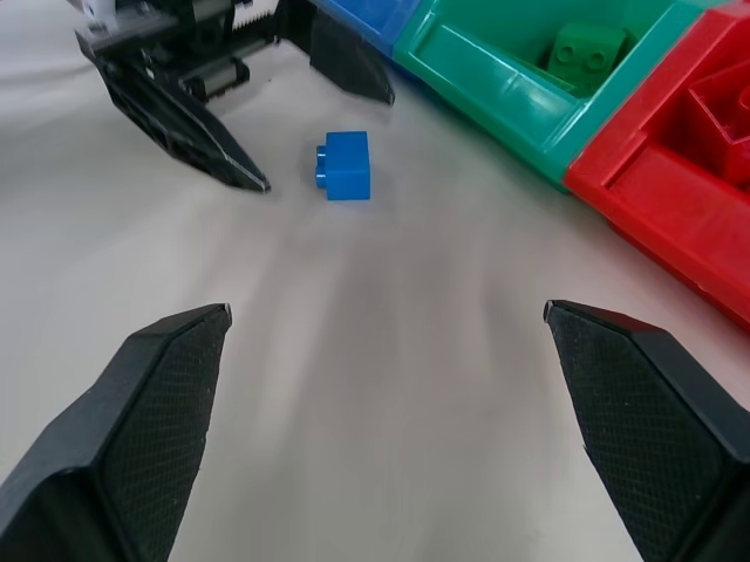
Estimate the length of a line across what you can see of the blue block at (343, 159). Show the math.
Actual span ~ 3.2 cm
Opposite edges: (343, 132), (343, 199)
Span in the image = 199 - 132 = 67 px
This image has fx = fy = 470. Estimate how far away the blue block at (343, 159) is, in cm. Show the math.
Distance = focal length * actual span / span in the image = 470 * 3.2 / 67 = 22.4 cm
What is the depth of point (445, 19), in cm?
22.7
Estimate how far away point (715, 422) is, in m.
0.059
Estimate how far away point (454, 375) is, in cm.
15.4
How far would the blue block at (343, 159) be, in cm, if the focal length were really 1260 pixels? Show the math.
Distance = focal length * actual span / span in the image = 1260 * 3.2 / 67 = 60.2 cm
